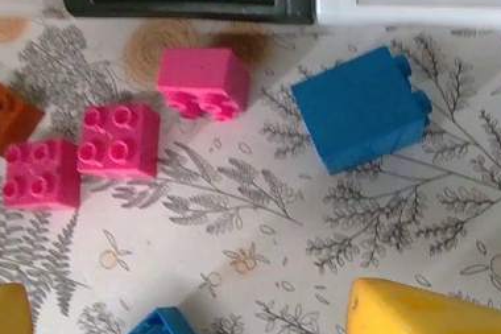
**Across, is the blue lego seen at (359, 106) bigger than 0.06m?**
No

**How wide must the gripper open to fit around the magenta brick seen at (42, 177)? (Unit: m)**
0.035m

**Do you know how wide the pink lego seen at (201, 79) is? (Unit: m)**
0.027m

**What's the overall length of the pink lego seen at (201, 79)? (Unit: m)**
0.041m

